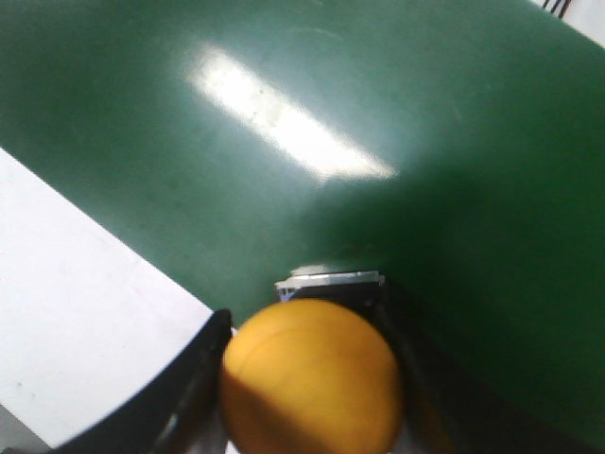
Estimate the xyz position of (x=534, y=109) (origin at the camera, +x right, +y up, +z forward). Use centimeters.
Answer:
(7.5, 3.4, 15.0)

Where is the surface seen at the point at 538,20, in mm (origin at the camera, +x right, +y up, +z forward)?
(75, 62, 148)

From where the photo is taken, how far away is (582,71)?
14.7cm

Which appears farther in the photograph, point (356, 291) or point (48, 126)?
point (48, 126)

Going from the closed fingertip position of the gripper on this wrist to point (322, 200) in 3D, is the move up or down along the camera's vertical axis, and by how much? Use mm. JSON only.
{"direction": "up", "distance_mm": 38}

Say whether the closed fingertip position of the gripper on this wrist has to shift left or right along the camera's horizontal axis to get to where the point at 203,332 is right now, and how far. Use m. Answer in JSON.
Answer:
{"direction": "left", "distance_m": 0.023}

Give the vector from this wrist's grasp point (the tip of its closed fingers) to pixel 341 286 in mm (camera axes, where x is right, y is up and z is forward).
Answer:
(8, 14, 3)

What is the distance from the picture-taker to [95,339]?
0.260 meters

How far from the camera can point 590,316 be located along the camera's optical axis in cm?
15.0

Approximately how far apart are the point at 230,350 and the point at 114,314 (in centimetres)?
18.9

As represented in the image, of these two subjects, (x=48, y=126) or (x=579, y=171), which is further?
(x=48, y=126)

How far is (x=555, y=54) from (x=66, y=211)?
0.242 meters

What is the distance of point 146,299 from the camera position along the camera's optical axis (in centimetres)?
25.3

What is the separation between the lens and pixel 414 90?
157mm

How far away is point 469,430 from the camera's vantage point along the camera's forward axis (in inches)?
2.51

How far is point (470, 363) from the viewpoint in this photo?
0.518 feet

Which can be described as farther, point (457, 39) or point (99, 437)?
point (457, 39)

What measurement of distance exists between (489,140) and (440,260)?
0.139ft

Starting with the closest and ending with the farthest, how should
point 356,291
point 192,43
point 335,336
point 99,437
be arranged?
point 99,437 → point 335,336 → point 356,291 → point 192,43

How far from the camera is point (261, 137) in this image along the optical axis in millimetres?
167

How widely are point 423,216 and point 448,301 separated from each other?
30mm

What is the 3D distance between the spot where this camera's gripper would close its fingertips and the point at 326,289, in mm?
14

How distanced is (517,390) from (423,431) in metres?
0.099

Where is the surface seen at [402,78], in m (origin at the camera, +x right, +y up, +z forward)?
(0.034, 0.046, 0.157)

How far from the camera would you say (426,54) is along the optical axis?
0.155 m

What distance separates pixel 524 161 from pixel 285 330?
10.6 cm

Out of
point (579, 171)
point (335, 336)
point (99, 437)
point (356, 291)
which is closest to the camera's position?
point (99, 437)
